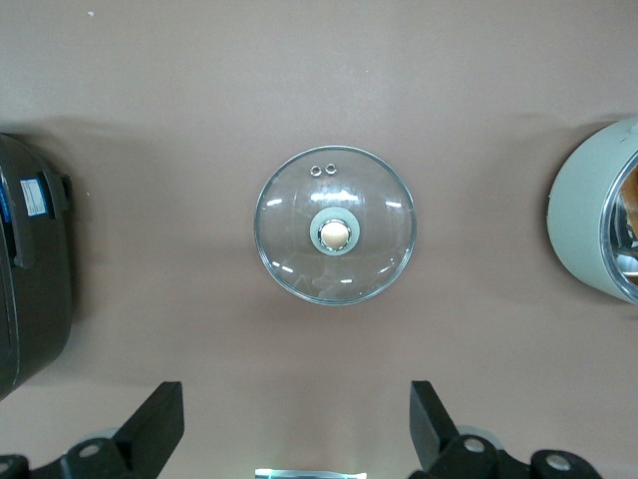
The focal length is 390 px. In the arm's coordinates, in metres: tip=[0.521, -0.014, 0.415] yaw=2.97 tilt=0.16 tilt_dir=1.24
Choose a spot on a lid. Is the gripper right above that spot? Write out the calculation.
Lid: pixel (335, 220)
Spot straight below the gripper: (321, 220)
Error right in the image ≈ 0.020 m
Error up in the image ≈ 0.002 m
Image right, in the arm's axes = (cos(yaw), sin(yaw)) = (cos(2.97), sin(2.97)) = (-0.985, 0.171)
Image up, in the arm's axes = (-sin(yaw), cos(yaw)) = (-0.171, -0.985)
Move = error right × image right + error up × image up = 0.020 × (-0.985, 0.171) + 0.002 × (-0.171, -0.985) = (-0.020, 0.001) m
Target = tip + move = (0.521, -0.014) + (-0.020, 0.001) = (0.501, -0.013) m
Length of the move = √((-0.020)² + 0.001²) = 0.02002 m
Lined up (within 0.02 m)? 0.02002 ≥ 0.02, so no
